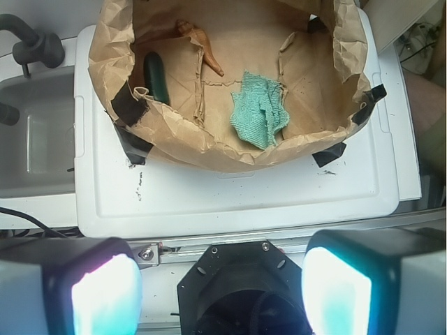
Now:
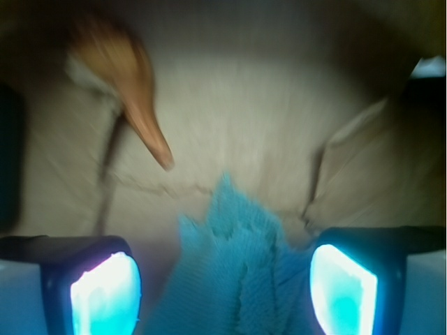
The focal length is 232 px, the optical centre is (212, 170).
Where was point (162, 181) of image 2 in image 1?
[221, 81]
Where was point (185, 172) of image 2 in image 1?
[229, 76]
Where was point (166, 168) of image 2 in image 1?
[221, 75]
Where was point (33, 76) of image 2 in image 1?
[164, 50]
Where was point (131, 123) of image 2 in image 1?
[206, 61]
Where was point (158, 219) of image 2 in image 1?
[222, 94]
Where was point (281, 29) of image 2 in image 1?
[254, 16]
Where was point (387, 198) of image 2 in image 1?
[310, 70]
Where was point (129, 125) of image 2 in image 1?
[205, 62]
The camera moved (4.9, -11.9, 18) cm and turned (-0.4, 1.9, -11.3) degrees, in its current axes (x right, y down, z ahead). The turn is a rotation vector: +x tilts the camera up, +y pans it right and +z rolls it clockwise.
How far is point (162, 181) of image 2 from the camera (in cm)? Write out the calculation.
In image 1: (221, 81)
Lens distortion: small
Corrected for the turn = (221, 81) rotated by (0.4, -1.9, 11.3) degrees = (231, 82)
Shift in y = 82 - 181 = -99 px
Pixels from centre = 82 - 170 = -88 px
Depth = (focal length * move down - pixels from centre * move ahead) / shift = (232 * (-11.9) - (-88) * 18) / (-99) = (-2760.8 - (-1584)) / (-99) = -1176.8 / (-99) = 11.9 cm
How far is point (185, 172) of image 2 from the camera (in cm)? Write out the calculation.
In image 1: (229, 76)
Lens distortion: small
Corrected for the turn = (229, 76) rotated by (0.4, -1.9, 11.3) degrees = (240, 79)
Shift in y = 79 - 172 = -93 px
Pixels from centre = 79 - 170 = -91 px
Depth = (focal length * move down - pixels from centre * move ahead) / shift = (232 * (-11.9) - (-91) * 18) / (-93) = (-2760.8 - (-1638)) / (-93) = -1122.8 / (-93) = 12.1 cm
